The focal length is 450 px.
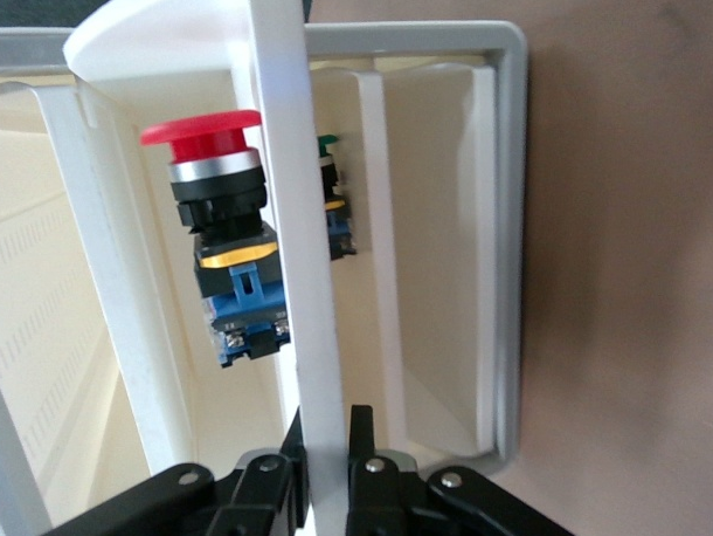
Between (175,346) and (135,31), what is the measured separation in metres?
0.18

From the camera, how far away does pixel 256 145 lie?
154 mm

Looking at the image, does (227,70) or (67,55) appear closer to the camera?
(67,55)

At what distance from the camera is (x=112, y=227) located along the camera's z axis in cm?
19.7

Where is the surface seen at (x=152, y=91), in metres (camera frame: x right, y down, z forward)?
(-0.096, -0.083, 0.215)

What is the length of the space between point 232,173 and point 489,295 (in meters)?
0.19

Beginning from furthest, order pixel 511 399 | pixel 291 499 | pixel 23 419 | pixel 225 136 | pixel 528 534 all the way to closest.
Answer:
1. pixel 511 399
2. pixel 23 419
3. pixel 225 136
4. pixel 291 499
5. pixel 528 534

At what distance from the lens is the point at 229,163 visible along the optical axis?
0.14 metres

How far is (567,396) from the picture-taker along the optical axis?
25.3 centimetres

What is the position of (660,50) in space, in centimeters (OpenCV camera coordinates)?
(11.8, -8.4, 17.5)

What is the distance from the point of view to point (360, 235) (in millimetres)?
272

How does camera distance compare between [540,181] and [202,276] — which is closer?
[202,276]

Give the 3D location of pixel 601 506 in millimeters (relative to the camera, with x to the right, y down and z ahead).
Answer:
(134, 130, 241)

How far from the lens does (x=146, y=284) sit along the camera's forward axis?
8.80 inches

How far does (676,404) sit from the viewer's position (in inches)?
7.49

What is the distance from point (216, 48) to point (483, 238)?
0.571ft

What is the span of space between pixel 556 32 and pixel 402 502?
8.81 inches

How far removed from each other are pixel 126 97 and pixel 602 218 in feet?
0.77

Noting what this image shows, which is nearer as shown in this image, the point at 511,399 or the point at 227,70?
the point at 227,70

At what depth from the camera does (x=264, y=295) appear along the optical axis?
0.15 meters

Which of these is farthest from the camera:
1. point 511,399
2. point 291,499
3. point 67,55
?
point 511,399

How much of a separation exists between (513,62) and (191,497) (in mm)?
240

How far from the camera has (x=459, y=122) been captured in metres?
0.26
